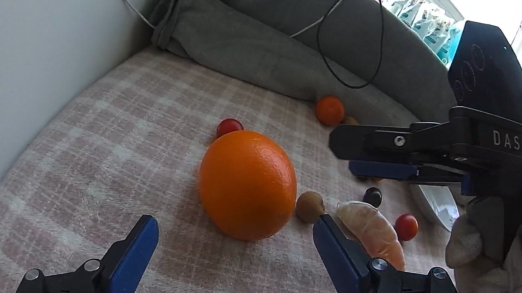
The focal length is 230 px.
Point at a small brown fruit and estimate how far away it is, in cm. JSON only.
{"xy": [309, 206], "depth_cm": 18.1}
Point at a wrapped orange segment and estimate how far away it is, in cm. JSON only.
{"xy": [373, 232], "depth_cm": 18.9}
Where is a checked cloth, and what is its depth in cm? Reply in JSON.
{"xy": [90, 176], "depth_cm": 14.2}
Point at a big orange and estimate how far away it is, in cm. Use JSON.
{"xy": [248, 184], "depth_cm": 12.7}
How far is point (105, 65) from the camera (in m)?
0.226
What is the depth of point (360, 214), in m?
0.197
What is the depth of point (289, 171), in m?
0.143
